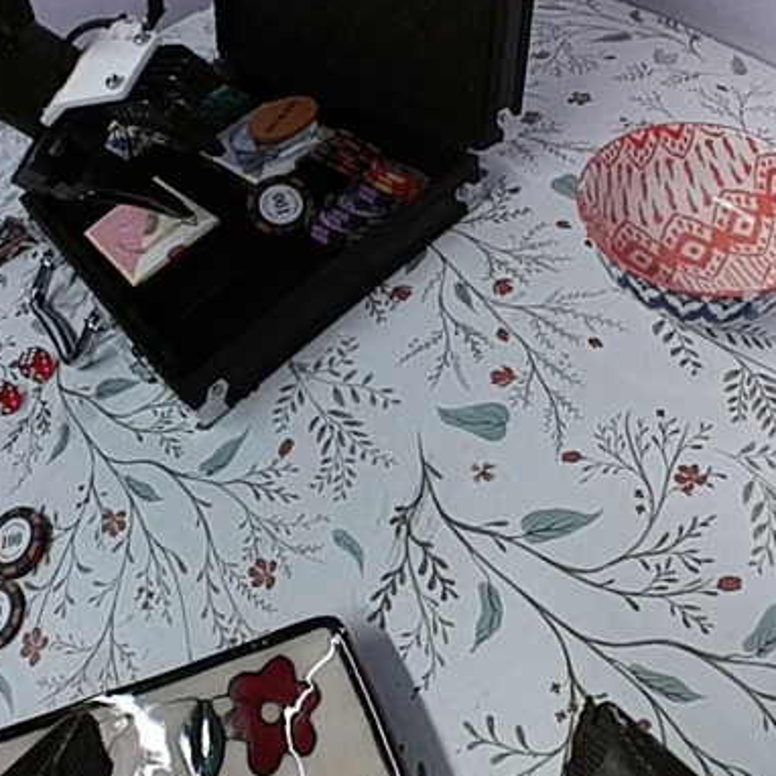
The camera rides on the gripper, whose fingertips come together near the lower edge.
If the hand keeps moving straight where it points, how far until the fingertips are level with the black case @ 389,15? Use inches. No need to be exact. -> 15 in
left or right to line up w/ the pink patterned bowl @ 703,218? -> Right
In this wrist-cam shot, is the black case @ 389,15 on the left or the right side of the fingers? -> Right
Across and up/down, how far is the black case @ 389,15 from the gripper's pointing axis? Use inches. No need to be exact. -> 1 in right, then 5 in up
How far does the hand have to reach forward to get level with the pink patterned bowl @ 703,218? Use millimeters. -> 253 mm
